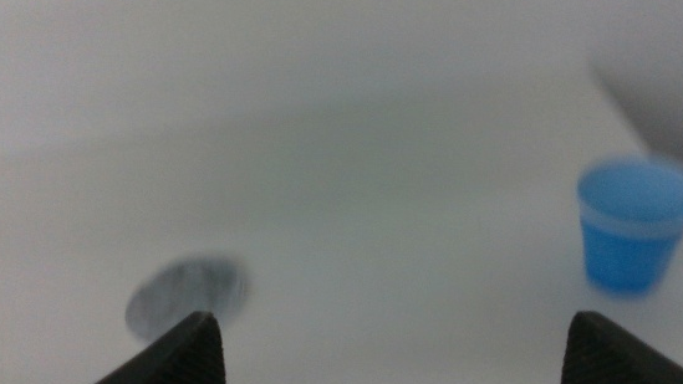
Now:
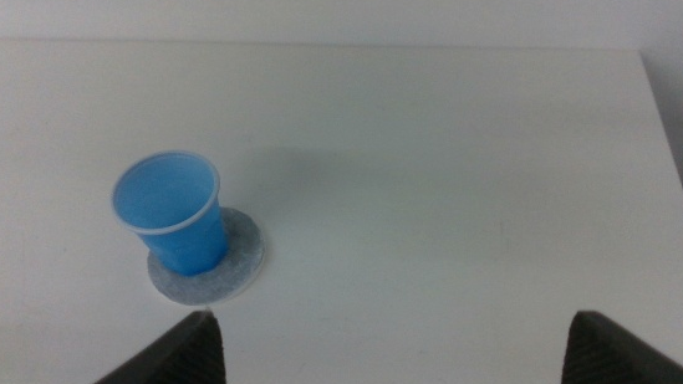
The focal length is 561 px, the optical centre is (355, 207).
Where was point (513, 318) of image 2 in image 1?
[504, 298]
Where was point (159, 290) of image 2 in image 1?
[138, 337]
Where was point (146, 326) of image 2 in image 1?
hidden
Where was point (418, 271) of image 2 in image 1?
[400, 273]
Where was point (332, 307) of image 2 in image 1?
[317, 322]
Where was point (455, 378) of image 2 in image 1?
[453, 365]
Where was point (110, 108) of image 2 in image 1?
[87, 191]
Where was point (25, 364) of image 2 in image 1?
out of view
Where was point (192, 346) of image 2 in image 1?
on the gripper
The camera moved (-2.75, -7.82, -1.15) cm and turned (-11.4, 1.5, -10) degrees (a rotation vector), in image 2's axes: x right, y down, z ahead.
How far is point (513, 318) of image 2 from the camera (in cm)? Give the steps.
Same point in image 1: (504, 298)
Lens distortion: small
Corrected for the turn = (504, 298) rotated by (11.4, -1.5, 10) degrees = (478, 209)
Parallax in y = 209 − 318 = -109 px
Pixels from centre = 209 − 207 = 2 px
Depth = (focal length × move down − pixels from centre × move ahead) ÷ parallax = (561 × (-7.82) − 2 × (-1.15)) ÷ (-109) = (-4387.02 − (-2.3)) ÷ (-109) = -4384.72 ÷ (-109) = 40.2 cm
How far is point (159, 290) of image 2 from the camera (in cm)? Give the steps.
Same point in image 1: (138, 337)
Lens distortion: small
Corrected for the turn = (138, 337) rotated by (11.4, -1.5, 10) degrees = (116, 184)
Parallax in y = 184 − 290 = -106 px
Pixels from centre = 184 − 207 = -23 px
Depth = (focal length × move down − pixels from centre × move ahead) ÷ parallax = (561 × (-7.82) − (-23) × (-1.15)) ÷ (-106) = (-4387.02 − 26.45) ÷ (-106) = -4413.47 ÷ (-106) = 41.6 cm
